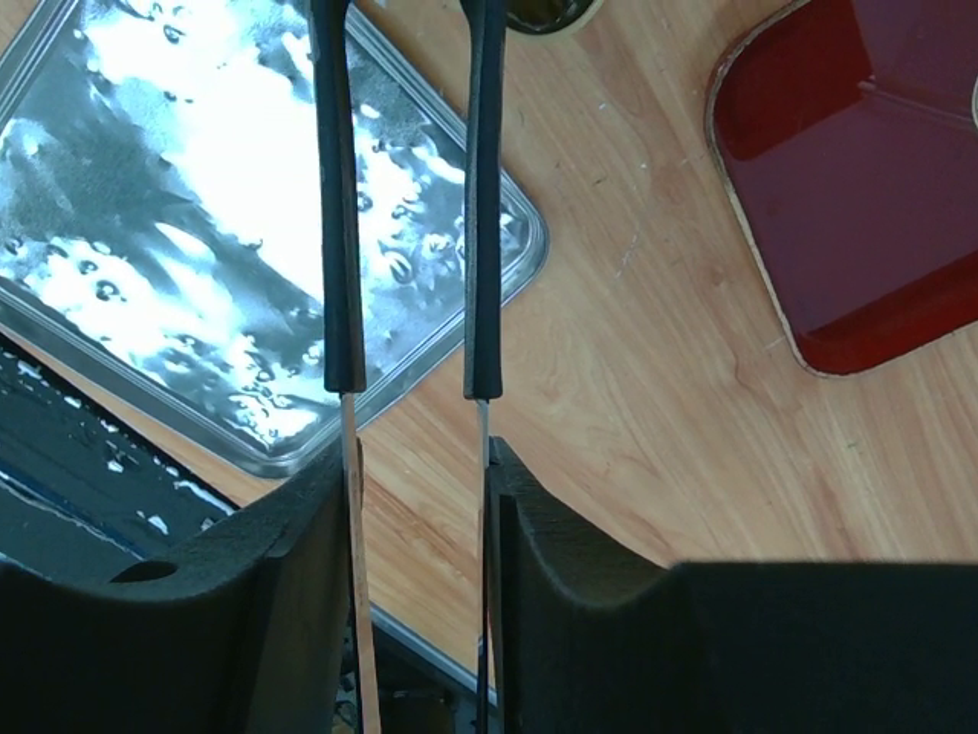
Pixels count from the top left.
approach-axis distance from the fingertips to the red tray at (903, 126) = 15 centimeters.
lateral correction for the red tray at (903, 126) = Right.
